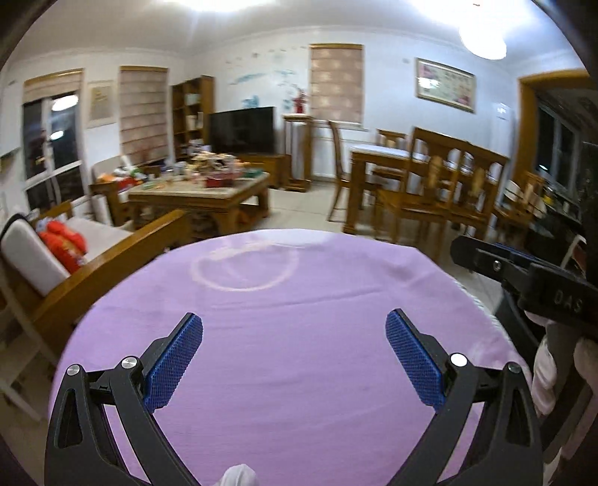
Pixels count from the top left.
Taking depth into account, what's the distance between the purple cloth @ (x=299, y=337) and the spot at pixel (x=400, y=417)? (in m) 0.139 metres.
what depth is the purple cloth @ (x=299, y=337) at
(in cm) 24.2 centimetres.
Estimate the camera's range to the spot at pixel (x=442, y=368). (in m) 0.061 metres.
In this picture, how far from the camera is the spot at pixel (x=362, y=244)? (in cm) 40.4 centimetres.
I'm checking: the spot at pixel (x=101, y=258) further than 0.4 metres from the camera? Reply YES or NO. YES.
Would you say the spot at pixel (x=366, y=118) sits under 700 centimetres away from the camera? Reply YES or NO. YES.
